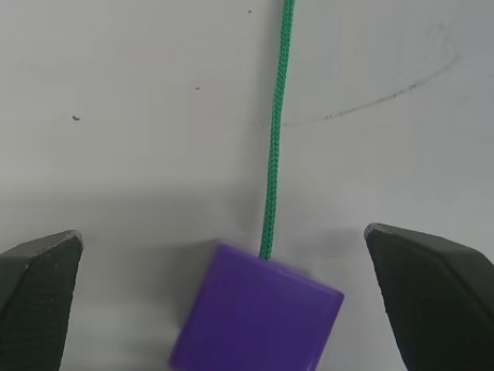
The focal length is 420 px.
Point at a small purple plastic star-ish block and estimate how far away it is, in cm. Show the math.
Pixel: (254, 335)
Edges: (193, 303), (319, 358)
Size in the image = sqrt((319 - 193)^2 + (358 - 303)^2) = 137 px
Real size: about 2.8 cm
Depth = focal length * real size / size in the image = 420 * 2.8 / 137 = 8.6 cm
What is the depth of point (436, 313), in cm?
7.4
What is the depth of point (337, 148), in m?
0.11
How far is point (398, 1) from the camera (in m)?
0.12
